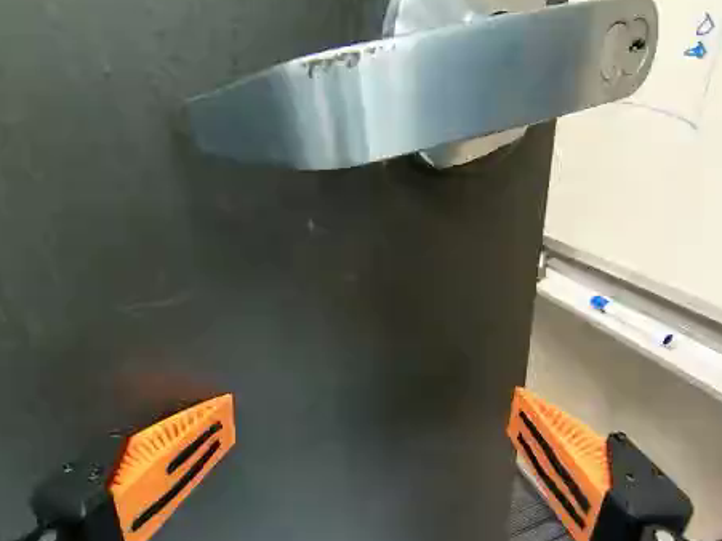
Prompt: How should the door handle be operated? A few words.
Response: Grip it and turn gently

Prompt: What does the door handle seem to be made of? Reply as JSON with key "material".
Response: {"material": "metal"}

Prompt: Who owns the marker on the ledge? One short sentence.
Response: I can't tell from the photo who owns the marker.

Prompt: Please determine how far apart the whiteboard at (x=713, y=120) and pixel (x=703, y=23) are. I need it in meters.
Response: 0.105 metres

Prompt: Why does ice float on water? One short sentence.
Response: Ice floats because it is less dense than liquid water.

